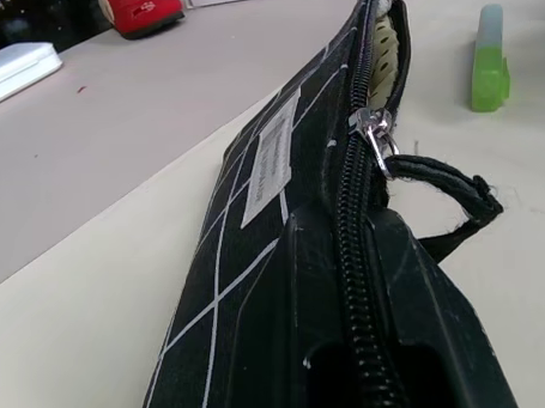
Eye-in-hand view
As far as I can tell, the small white label at (271, 152) is 16.1 centimetres from the camera.
The z-distance from the camera to the spot at pixel (540, 78) is 26.4 centimetres.
Measured from the camera, the spot at pixel (532, 148) is 21.9 centimetres away.
From the camera's viewpoint, the closer of the spot at pixel (450, 326) and the spot at pixel (171, 230) is the spot at pixel (450, 326).
Going straight from the spot at pixel (540, 78) to the small white label at (271, 152) covers 19.6 centimetres.
The distance separating the spot at pixel (41, 145) and the spot at pixel (171, 230) is roughly 21.4 centimetres.
